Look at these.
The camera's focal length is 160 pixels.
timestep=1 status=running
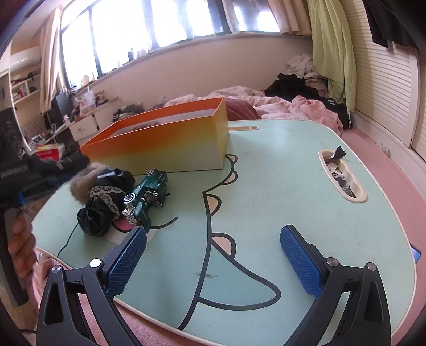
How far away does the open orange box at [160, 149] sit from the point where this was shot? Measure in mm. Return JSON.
{"estimate_mm": 200}
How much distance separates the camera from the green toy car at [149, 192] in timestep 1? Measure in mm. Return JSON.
{"estimate_mm": 157}
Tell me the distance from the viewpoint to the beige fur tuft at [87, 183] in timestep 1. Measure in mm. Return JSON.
{"estimate_mm": 146}
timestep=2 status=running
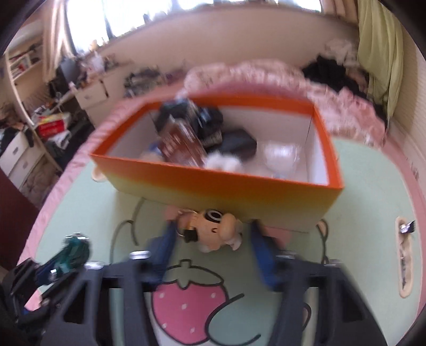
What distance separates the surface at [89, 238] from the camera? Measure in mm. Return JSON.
{"estimate_mm": 158}
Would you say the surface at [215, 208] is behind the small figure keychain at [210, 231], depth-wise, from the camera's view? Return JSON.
{"estimate": true}
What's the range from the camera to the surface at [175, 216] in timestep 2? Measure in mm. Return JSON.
{"estimate_mm": 163}
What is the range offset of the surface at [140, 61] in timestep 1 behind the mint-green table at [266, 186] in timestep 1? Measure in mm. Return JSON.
{"estimate_mm": 899}
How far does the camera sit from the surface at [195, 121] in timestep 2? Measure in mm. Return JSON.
{"estimate_mm": 176}
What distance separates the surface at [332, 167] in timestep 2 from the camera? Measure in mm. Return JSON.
{"estimate_mm": 98}
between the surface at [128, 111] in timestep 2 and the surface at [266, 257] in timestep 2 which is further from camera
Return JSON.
{"estimate": "surface at [128, 111] in timestep 2"}
